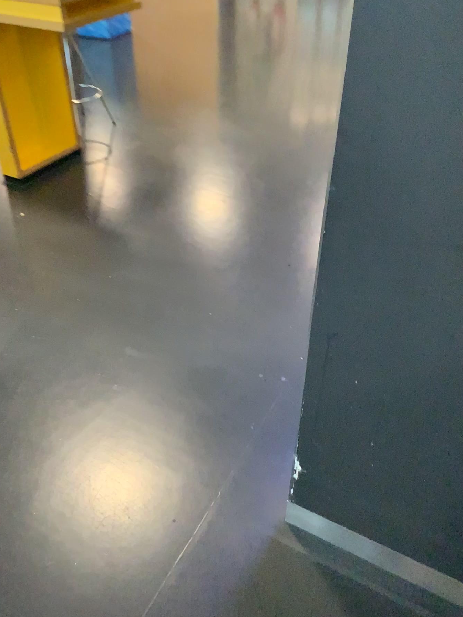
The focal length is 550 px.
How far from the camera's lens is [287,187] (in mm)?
2724

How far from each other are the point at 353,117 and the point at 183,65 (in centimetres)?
396

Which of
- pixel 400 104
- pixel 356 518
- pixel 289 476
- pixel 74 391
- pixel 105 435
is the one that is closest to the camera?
pixel 400 104

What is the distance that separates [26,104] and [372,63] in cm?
252

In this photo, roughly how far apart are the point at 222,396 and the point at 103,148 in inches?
76.4

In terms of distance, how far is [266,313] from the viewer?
6.52ft

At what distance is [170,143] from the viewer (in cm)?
313

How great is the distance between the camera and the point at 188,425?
1.60 meters

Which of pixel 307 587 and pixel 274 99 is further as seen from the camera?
pixel 274 99

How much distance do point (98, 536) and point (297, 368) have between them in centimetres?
78

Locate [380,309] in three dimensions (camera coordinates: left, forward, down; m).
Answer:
(-0.24, 0.88, 0.00)

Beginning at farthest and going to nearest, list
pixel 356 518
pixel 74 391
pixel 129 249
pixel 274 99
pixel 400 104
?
pixel 274 99 > pixel 129 249 > pixel 74 391 > pixel 356 518 > pixel 400 104

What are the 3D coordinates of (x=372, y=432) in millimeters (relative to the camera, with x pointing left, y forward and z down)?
(-270, 1056, 238)

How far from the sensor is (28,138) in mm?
2824

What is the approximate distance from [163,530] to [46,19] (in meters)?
2.12

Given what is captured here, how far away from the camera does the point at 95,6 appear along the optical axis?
2417mm

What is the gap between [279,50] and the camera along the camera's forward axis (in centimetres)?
456

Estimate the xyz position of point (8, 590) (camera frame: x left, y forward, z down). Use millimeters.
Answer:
(504, 1247, 635)

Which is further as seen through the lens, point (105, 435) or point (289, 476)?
point (105, 435)

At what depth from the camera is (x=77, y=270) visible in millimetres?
2180

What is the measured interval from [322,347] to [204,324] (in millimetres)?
986

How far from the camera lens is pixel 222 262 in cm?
223

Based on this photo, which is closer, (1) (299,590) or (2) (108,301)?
(1) (299,590)
